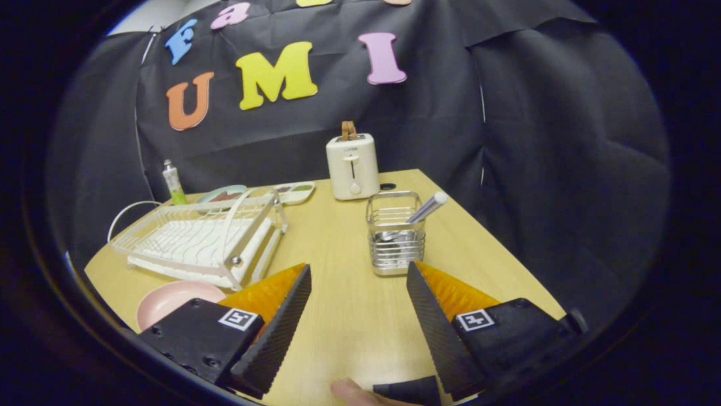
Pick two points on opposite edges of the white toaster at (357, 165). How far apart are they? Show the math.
Physical span ≈ 11.8 cm
Edge pixels: (329, 169), (376, 163)
Span in pixels = √((376 − 329)² + (169 − 163)²) = 47 px
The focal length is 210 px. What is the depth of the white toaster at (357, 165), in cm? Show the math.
Distance = focal length × physical span / span in pixels = 210 × 11.8 / 47 = 52.7 cm
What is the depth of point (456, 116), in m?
0.789
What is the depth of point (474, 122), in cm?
79.2
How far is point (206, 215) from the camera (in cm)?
48.9
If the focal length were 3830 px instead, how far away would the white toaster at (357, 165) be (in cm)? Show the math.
Distance = focal length × physical span / span in pixels = 3830 × 11.8 / 47 = 961.6 cm
